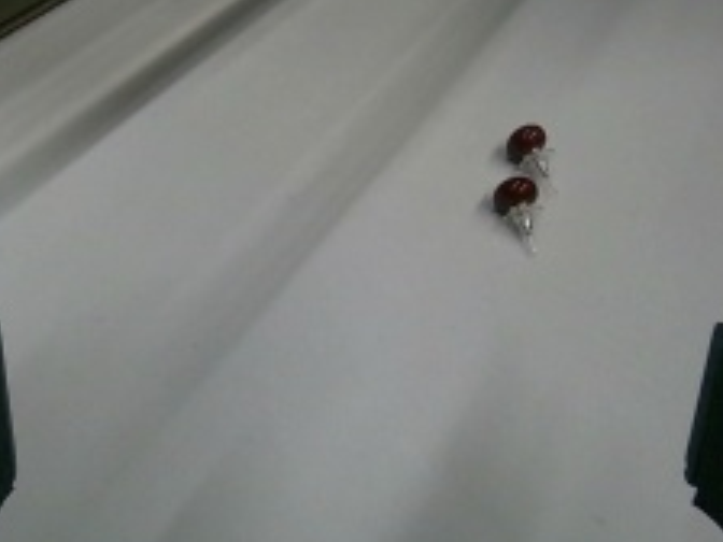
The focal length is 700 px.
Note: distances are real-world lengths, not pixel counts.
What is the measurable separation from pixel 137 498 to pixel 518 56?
0.189m

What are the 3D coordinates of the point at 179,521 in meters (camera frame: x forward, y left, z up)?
(0.127, 0.034, -0.047)

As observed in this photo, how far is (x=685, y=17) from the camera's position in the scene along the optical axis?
280mm

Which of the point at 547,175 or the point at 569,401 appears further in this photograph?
the point at 547,175

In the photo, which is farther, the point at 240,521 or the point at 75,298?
the point at 75,298

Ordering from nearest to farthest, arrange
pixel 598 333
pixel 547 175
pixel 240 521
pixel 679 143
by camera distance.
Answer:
pixel 240 521 < pixel 598 333 < pixel 547 175 < pixel 679 143

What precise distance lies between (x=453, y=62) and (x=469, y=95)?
0.056 ft

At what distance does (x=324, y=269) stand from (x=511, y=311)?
0.046 metres

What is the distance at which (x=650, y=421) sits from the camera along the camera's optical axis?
16.1 centimetres

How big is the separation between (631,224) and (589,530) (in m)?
0.092

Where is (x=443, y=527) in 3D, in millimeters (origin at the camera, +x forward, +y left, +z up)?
(136, -16, -50)

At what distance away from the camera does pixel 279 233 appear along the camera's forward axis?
177 millimetres

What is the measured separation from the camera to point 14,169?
0.175m

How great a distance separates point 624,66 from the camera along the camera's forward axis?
25.2 centimetres

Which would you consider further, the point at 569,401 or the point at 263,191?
the point at 263,191

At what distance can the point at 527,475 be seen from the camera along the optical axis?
14.7cm

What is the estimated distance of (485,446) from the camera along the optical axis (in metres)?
0.149

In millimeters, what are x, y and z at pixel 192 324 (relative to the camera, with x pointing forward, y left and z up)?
(155, 38, -12)

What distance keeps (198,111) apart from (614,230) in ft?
0.396

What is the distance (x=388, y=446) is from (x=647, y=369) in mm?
67

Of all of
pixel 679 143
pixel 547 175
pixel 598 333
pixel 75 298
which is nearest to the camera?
pixel 75 298

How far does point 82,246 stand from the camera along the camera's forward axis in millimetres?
163

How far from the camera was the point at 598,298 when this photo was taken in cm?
18.1
